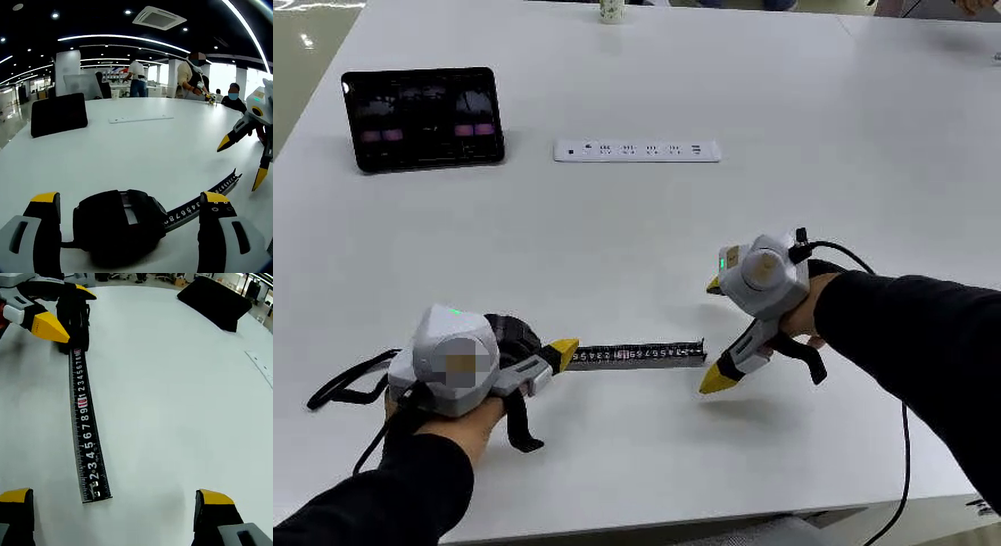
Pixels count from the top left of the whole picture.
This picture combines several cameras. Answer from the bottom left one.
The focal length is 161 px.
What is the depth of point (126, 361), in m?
0.21
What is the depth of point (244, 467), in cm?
13.7
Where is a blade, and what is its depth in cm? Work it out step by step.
Location: (86, 439)
Edge pixels: (72, 427), (95, 422)
Apparent size = sqrt((95 - 72)**2 + (427 - 422)**2) = 24 px
True size ~ 2.4 cm
Depth = focal length * true size / apparent size = 161 * 2.4 / 24 = 16.1 cm
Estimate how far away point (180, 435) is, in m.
0.16
